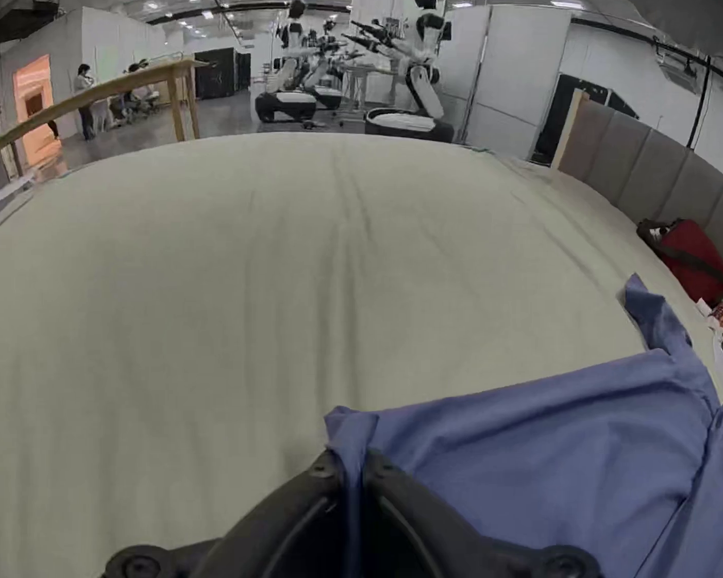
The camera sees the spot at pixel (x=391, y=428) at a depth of 14.0 cm.
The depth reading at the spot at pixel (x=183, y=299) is 20.5 cm.
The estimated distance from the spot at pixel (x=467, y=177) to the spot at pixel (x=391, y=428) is 54.8 cm.
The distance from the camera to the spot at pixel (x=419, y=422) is 14.6 cm.
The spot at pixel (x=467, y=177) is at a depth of 55.2 cm.
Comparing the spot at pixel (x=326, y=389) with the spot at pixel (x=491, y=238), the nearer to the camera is the spot at pixel (x=326, y=389).
